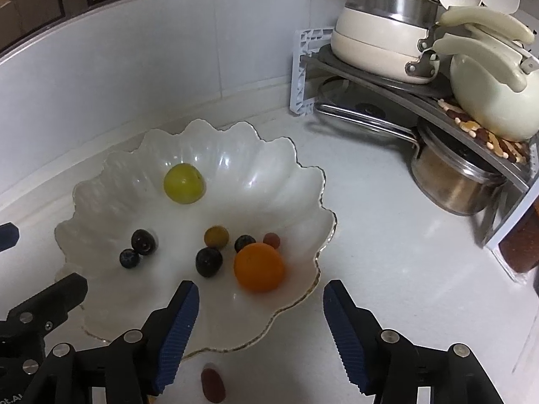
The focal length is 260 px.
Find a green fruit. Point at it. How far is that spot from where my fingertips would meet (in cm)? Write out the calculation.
Where the fingertips would meet: pixel (263, 286), depth ≈ 12.9 cm
Green fruit: pixel (182, 184), depth ≈ 28.3 cm
Ahead = object depth - fingertip depth = 28.3 - 12.9 = 15.4 cm
Right of the fingertips ≈ -8.9 cm
Down from the fingertips ≈ -7.0 cm
Straight-line distance = sqrt(ahead^2 + right^2 + down^2) = sqrt(15.4^2 + (-8.9)^2 + (-7.0)^2) = 19.1 cm
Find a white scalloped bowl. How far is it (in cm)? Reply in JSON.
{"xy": [260, 191], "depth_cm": 31.1}
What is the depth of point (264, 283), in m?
0.221
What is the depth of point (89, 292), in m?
0.198
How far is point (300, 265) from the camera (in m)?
0.223
